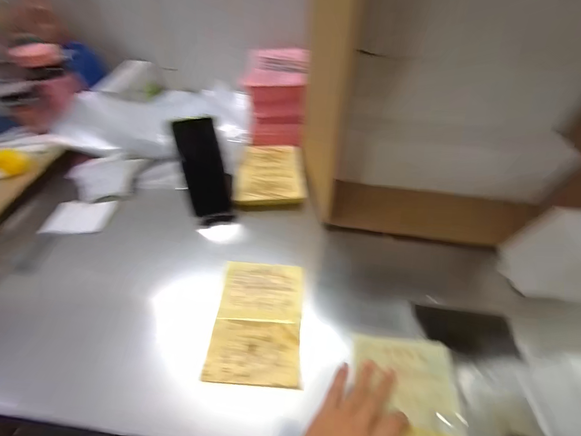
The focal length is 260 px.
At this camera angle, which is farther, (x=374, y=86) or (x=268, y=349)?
(x=374, y=86)

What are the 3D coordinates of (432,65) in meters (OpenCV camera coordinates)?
(0.209, -0.224, 0.385)

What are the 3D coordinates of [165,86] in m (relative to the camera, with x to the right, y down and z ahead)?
(-0.324, -0.341, 0.680)

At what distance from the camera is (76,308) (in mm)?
544

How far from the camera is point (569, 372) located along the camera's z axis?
26.2 cm

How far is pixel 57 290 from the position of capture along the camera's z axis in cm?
50.6

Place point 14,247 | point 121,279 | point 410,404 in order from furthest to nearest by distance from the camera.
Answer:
point 121,279 > point 14,247 > point 410,404

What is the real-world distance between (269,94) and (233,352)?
1.478 ft

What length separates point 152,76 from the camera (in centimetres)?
63.6

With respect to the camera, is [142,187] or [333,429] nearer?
[333,429]

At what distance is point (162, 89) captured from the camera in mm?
673

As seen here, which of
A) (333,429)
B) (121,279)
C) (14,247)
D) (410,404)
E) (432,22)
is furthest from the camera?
(121,279)

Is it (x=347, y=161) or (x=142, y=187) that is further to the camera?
(x=142, y=187)

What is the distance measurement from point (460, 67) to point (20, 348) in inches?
33.84

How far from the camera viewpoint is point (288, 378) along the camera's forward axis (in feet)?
1.050

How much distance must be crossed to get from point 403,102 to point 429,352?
357mm

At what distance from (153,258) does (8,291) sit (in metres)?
0.241

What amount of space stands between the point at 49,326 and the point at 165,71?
2.047 feet

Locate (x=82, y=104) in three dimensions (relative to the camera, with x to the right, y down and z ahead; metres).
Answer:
(-0.386, -0.211, 0.485)

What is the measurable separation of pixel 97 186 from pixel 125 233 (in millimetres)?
108

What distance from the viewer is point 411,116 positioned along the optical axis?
1.323 feet

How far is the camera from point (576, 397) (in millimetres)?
254

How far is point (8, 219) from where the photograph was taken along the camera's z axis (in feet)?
1.439
